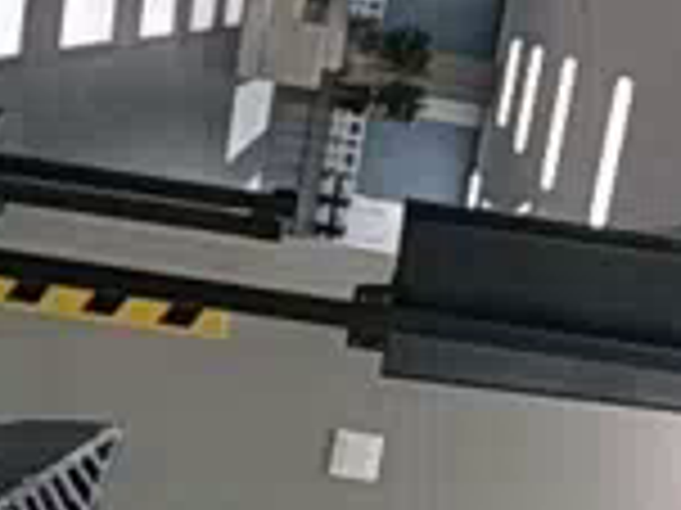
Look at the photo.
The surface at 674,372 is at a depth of 1.7 meters.
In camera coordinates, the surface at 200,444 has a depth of 2.5 meters.
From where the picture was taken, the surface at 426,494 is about 2.5 meters away.
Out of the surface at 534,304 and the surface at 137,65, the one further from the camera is the surface at 137,65.
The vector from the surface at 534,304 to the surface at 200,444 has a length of 1.1 meters.
